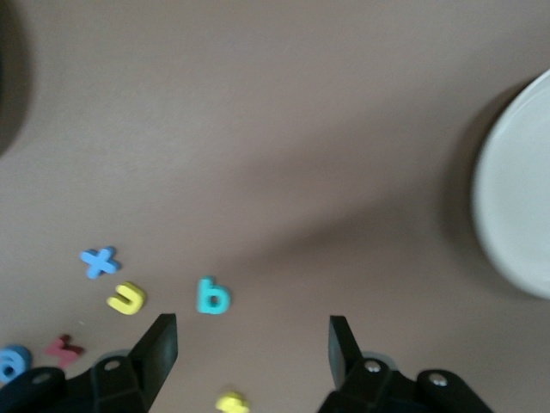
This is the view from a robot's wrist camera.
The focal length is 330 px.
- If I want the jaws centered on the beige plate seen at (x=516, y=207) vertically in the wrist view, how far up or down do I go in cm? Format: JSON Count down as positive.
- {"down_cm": -4.6}
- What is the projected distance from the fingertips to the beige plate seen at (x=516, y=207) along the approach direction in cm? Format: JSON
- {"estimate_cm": 11.7}
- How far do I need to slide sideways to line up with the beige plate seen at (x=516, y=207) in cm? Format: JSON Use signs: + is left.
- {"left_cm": -21.3}
